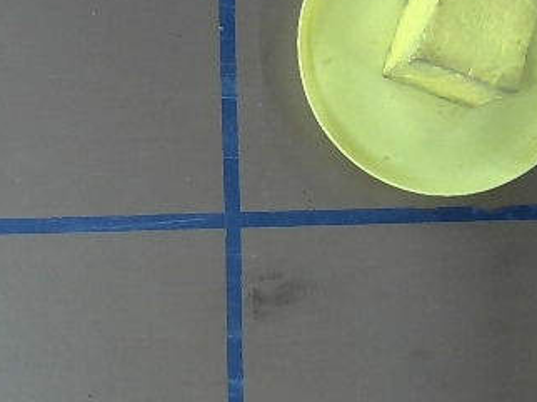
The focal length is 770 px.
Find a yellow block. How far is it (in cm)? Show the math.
Location: (464, 29)
Edge pixels: (402, 12), (527, 54)
Size in the image = √((527 − 402)² + (54 − 12)²) = 132 px
True size ≈ 7.7 cm
Distance = focal length × true size ÷ size in the image = 770 × 7.7 ÷ 132 = 44.9 cm
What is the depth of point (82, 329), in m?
0.487
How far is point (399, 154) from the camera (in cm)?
48.3
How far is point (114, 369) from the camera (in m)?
0.489
